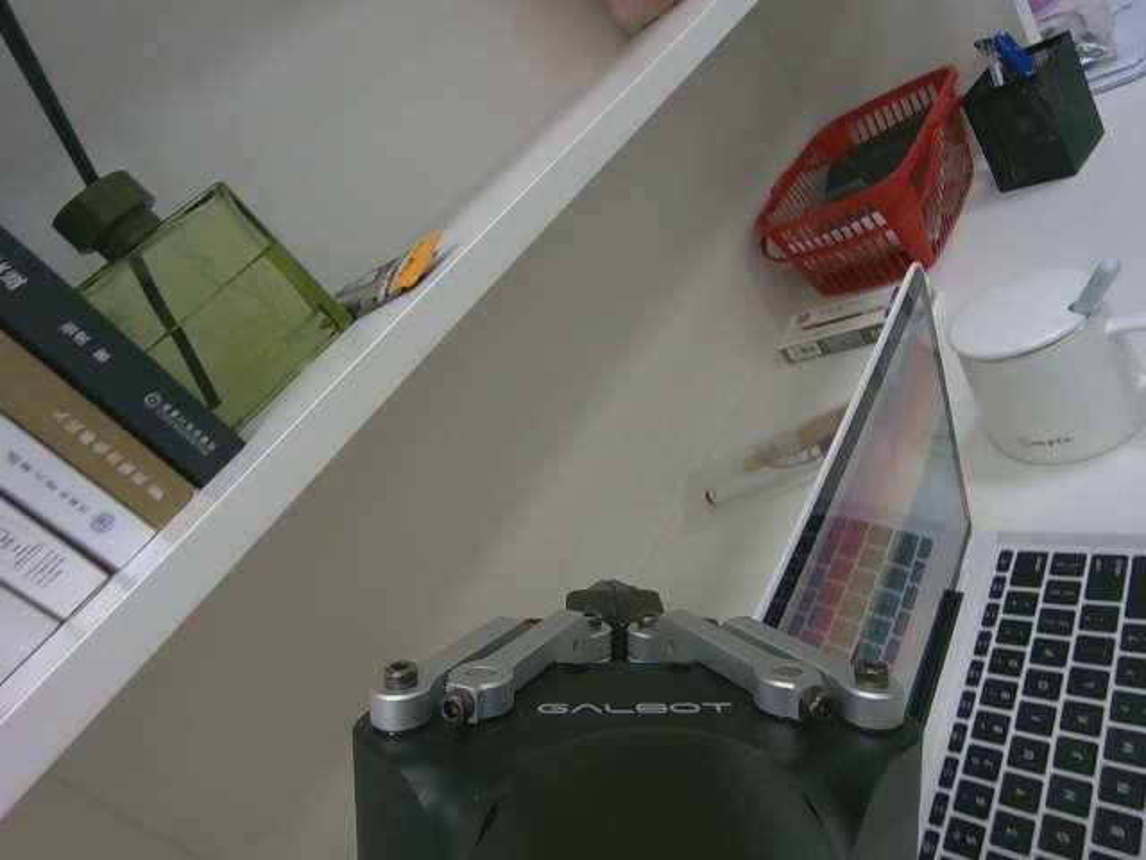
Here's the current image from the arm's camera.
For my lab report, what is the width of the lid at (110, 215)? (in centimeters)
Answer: Roughly 4.0 cm.
